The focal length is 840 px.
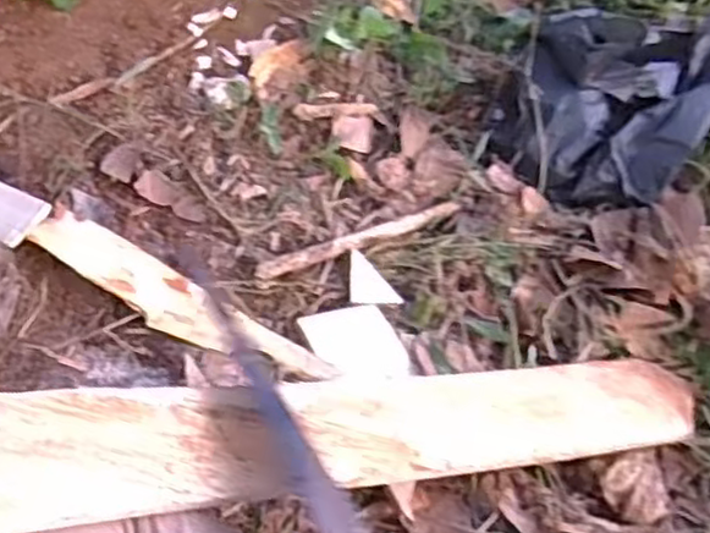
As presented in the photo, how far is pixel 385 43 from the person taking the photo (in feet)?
3.496

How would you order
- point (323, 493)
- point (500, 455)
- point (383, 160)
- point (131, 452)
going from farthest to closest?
point (383, 160) > point (500, 455) > point (323, 493) > point (131, 452)

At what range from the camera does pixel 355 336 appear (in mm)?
831

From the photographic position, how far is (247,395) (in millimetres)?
593

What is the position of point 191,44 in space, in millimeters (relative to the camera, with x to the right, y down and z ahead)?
(-194, -264, 973)

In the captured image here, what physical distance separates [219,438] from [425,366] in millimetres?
310

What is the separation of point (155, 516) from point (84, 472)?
0.170ft

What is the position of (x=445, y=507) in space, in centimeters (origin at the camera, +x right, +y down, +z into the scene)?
(7.5, 20.7, 74.3)

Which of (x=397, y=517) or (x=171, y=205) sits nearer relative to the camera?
(x=397, y=517)

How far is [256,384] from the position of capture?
603 millimetres

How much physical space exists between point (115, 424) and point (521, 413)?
14.50 inches

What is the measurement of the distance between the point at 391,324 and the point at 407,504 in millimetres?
190

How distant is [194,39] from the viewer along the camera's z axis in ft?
3.211

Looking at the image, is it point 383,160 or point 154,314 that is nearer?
point 154,314

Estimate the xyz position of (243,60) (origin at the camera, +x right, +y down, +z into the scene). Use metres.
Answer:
(-0.130, -0.242, 0.971)

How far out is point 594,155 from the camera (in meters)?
1.011

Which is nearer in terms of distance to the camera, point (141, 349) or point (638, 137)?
point (141, 349)

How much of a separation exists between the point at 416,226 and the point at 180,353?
1.037ft

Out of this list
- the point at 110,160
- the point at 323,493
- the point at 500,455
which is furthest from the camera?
the point at 110,160

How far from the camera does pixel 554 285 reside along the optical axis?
37.09 inches

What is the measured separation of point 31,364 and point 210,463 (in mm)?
260

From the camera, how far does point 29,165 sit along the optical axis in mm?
830

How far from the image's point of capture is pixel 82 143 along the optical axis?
85.4 centimetres
